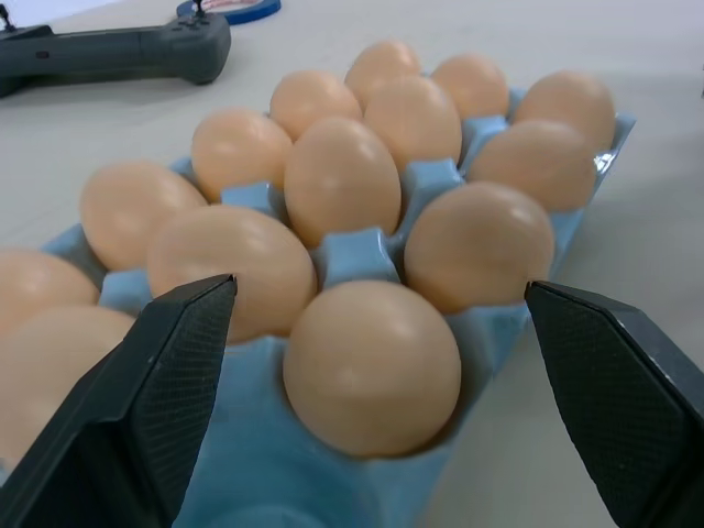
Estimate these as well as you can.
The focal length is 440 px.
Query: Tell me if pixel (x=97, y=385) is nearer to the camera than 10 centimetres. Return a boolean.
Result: true
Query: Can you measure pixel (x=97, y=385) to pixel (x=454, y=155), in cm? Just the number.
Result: 14.5
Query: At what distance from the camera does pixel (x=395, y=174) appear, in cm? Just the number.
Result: 15.0
